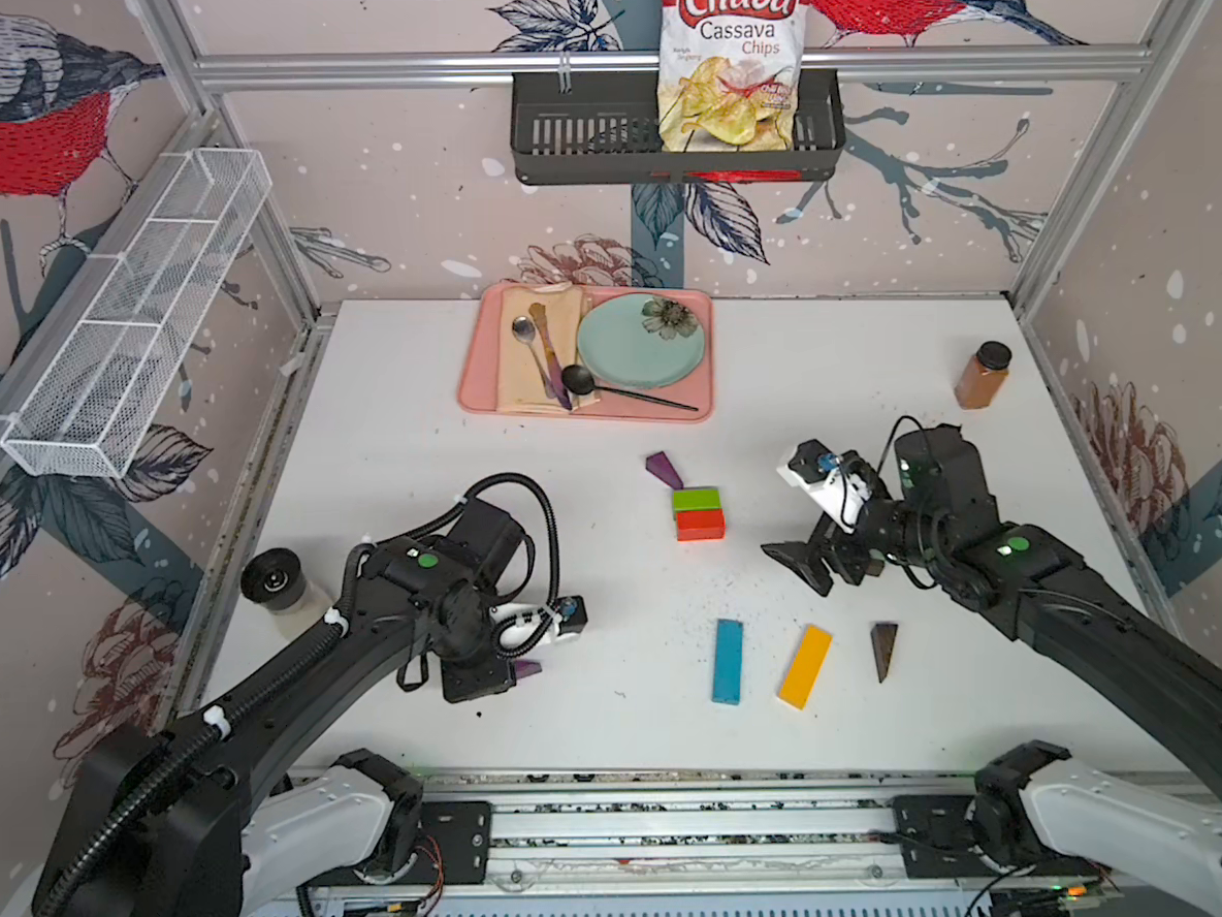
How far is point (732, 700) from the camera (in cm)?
82.8
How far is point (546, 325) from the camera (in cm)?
119.4
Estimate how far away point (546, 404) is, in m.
1.089
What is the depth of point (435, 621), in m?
0.594
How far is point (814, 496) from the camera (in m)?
0.708
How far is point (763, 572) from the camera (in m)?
0.935
